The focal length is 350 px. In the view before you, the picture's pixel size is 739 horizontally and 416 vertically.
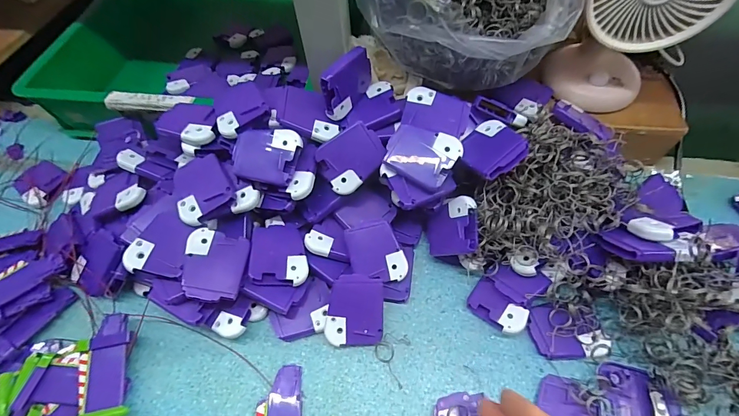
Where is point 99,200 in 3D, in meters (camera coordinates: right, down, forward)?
(-0.293, -0.009, 0.383)

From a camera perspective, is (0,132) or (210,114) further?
(0,132)

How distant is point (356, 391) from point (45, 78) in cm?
51.7

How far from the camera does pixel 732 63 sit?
1.405 metres

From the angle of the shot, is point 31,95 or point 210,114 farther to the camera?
point 31,95

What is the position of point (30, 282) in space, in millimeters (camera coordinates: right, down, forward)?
(-327, 72, 340)

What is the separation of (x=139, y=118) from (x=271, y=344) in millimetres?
309

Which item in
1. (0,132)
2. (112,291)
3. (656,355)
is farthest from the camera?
(0,132)

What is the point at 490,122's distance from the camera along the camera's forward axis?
33.2 cm

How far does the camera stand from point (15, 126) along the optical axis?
0.471 metres

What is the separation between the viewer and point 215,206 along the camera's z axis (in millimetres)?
324

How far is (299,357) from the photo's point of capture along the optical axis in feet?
1.061

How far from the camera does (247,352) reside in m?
0.328

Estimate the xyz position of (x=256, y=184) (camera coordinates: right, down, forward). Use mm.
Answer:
(-111, -23, 346)

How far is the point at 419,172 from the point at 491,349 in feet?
0.571

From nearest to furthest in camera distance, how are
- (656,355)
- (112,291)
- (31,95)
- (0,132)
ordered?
(656,355)
(112,291)
(31,95)
(0,132)

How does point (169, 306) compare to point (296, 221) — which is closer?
point (169, 306)

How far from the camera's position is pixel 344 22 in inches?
12.08

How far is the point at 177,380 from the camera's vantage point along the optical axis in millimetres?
318

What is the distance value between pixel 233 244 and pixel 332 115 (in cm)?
15.1

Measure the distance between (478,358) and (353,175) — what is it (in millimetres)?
203

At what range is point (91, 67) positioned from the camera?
49.5 centimetres
